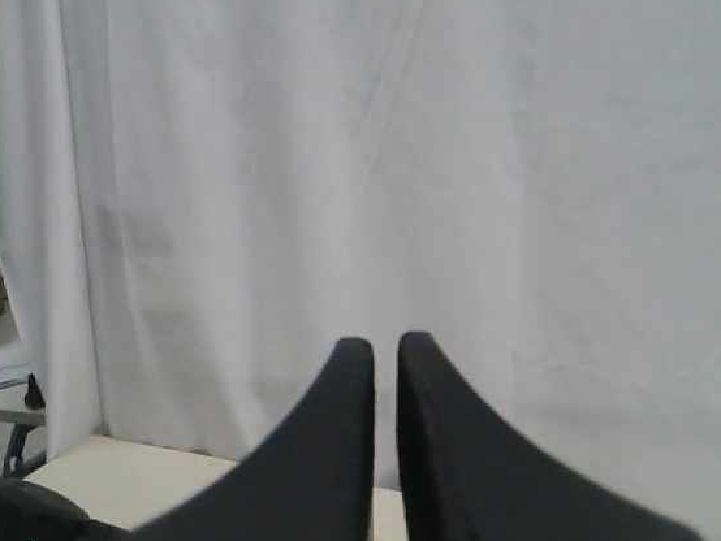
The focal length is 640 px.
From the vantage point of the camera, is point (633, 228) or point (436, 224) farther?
point (436, 224)

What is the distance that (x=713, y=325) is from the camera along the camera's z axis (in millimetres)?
599

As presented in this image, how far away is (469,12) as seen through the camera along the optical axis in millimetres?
613

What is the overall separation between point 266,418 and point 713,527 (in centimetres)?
51.5

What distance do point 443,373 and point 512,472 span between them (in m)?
0.03

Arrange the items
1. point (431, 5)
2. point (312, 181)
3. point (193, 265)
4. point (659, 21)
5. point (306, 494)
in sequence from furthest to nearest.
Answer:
point (193, 265)
point (312, 181)
point (431, 5)
point (659, 21)
point (306, 494)

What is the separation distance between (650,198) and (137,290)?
2.144ft

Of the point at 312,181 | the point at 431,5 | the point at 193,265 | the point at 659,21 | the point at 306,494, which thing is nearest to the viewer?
the point at 306,494

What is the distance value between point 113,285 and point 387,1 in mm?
544

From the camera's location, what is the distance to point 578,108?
0.60 meters

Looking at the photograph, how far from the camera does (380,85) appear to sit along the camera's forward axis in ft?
2.19

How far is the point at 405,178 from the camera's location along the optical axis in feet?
2.25

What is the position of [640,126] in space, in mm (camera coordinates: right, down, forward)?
(254, -130, 579)

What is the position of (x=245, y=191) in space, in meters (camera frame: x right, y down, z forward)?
(-0.140, -0.096, 0.774)

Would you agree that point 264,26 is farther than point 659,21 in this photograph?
Yes

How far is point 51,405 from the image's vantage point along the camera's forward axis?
949 mm

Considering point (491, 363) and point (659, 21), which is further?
point (491, 363)

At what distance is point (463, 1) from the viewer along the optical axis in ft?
2.01

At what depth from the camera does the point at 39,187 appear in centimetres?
86.5

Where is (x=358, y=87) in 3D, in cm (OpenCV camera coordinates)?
(-0.2, -19.7, 67.9)

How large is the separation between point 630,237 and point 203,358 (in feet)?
1.82

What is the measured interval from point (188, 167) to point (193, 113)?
0.07m

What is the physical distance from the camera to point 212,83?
29.63 inches
